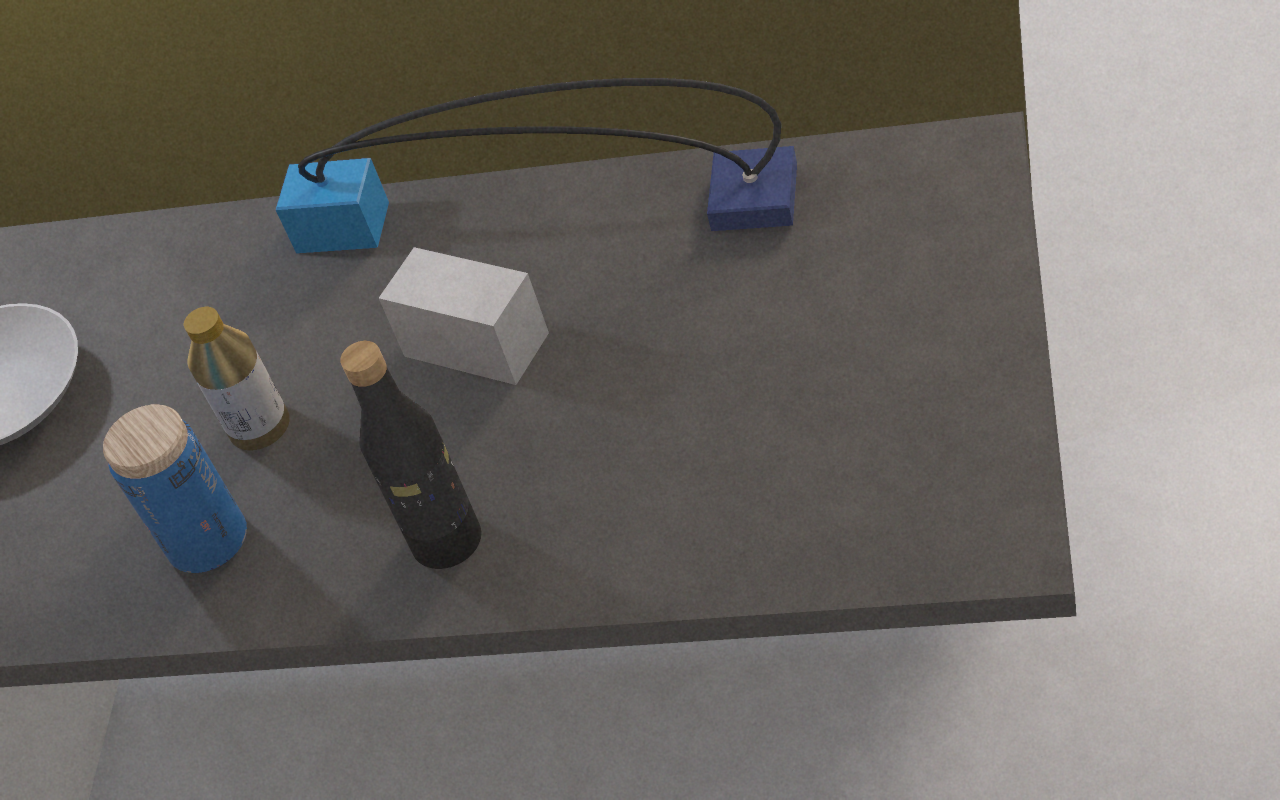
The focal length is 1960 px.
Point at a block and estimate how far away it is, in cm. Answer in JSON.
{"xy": [465, 315], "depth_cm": 166.0}
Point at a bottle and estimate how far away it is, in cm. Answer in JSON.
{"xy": [234, 381], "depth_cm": 165.2}
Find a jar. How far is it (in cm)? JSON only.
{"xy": [174, 488], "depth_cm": 155.4}
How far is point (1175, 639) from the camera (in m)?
2.375
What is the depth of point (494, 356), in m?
1.683
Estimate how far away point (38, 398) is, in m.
1.807
